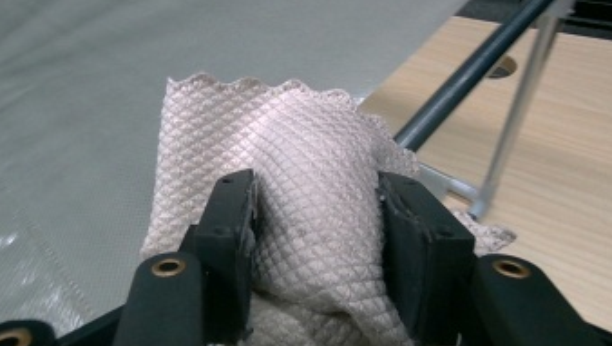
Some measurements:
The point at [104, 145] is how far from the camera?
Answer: The camera is 20.1 cm from the point at [104, 145].
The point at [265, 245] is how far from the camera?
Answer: The camera is 8.8 cm from the point at [265, 245].
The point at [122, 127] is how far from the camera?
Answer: The camera is 20.9 cm from the point at [122, 127].
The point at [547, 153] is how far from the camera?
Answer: The camera is 35.5 cm from the point at [547, 153].
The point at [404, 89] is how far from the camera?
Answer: The camera is 43.1 cm from the point at [404, 89].
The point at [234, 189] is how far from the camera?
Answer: The camera is 8.7 cm from the point at [234, 189].
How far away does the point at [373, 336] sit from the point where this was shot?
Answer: Its depth is about 8.1 cm.
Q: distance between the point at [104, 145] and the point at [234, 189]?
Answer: Close to 14.8 cm.
